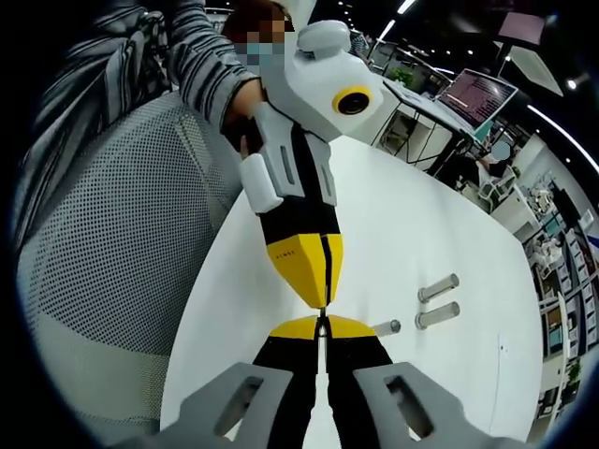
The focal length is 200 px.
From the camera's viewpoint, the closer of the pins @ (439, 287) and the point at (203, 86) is the point at (203, 86).
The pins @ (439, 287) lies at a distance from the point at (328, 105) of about 25.2cm.
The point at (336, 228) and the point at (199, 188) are 18.8cm apart.
